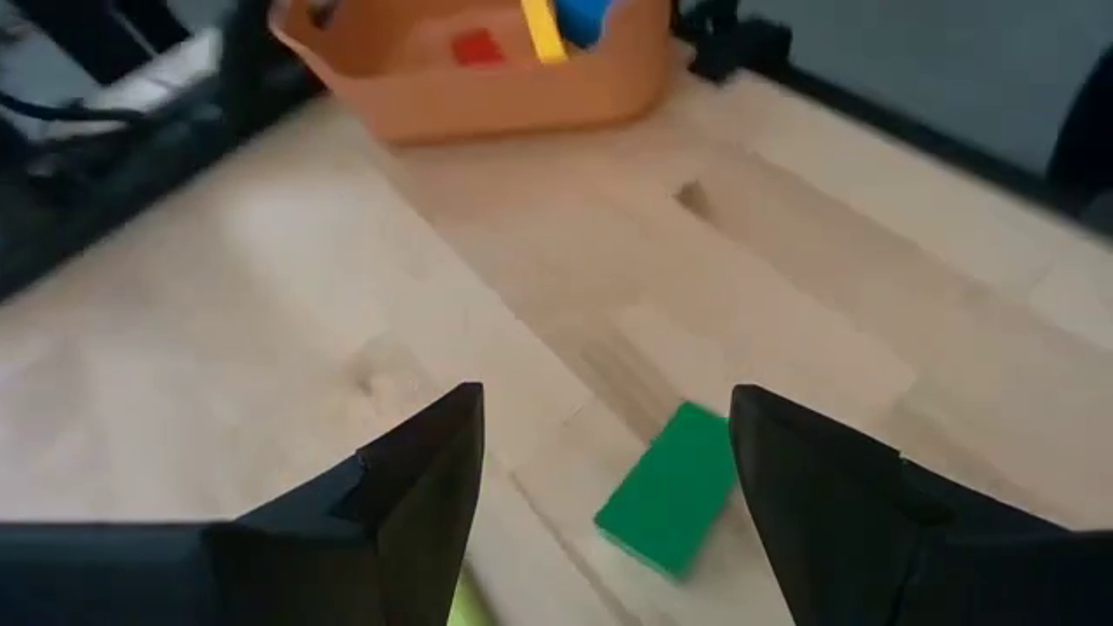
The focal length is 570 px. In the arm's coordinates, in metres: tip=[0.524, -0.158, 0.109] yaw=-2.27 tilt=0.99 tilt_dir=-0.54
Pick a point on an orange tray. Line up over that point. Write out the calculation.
Orange tray: pixel (426, 101)
Going straight down, the gripper lands at: (658, 535)
Offset right in the picture ≈ -0.096 m
Offset up in the picture ≈ 0.218 m
Picture right, in the arm's axes = (cos(yaw), sin(yaw)) = (cos(-2.27), sin(-2.27)) = (-0.644, -0.765)
Picture up, in the arm's axes = (-sin(yaw), cos(yaw)) = (0.765, -0.644)
Move = offset right × picture right + offset up × picture up = -0.096 × (-0.644, -0.765) + 0.218 × (0.765, -0.644) = (0.229, -0.067) m
Goal = tip + move = (0.524, -0.158) + (0.229, -0.067) = (0.753, -0.225) m
Length of the move = √(0.229² + (-0.067)²) = 0.239 m
Lined up to begin with (within 0.02 m)? 0.239 ≥ 0.02, so no
